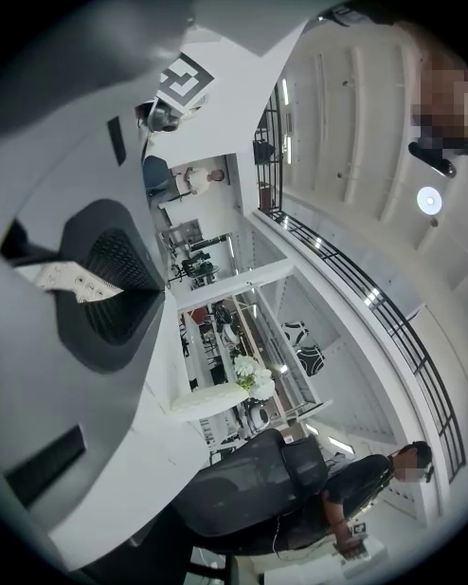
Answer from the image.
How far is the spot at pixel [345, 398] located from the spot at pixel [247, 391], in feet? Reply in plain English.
The distance of the spot at pixel [345, 398] from the spot at pixel [247, 391] is about 10.6ft.
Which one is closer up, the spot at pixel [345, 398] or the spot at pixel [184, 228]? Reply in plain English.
Comparing the spot at pixel [345, 398] with the spot at pixel [184, 228], the nearer to the camera is the spot at pixel [345, 398].
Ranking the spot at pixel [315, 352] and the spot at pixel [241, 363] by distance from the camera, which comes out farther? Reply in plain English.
From the camera's viewpoint, the farther of the spot at pixel [315, 352] and the spot at pixel [241, 363] is the spot at pixel [315, 352].
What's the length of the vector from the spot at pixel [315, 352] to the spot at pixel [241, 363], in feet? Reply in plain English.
distance from the spot at pixel [315, 352] to the spot at pixel [241, 363] is roughly 5.7ft
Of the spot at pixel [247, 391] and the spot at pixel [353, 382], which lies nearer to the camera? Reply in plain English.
Depth-wise, of the spot at pixel [247, 391] and the spot at pixel [353, 382], the nearer is the spot at pixel [247, 391].
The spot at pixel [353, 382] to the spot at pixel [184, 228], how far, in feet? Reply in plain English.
The direct distance between the spot at pixel [353, 382] and the spot at pixel [184, 228] works out to 19.6ft.
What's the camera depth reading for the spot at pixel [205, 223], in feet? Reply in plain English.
The range from the camera to the spot at pixel [205, 223] is 15.3ft.
